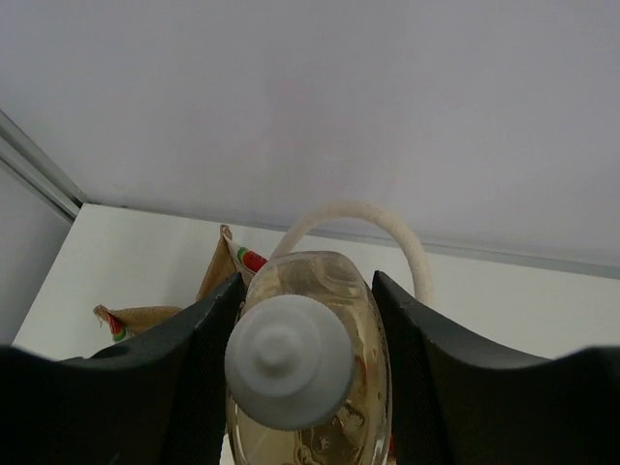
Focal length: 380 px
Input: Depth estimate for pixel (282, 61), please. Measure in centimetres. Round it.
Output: 26 cm from the camera.
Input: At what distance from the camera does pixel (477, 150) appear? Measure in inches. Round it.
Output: Depth: 12 in.
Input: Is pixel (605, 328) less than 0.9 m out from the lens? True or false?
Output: True
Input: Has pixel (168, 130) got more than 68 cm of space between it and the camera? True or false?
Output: False
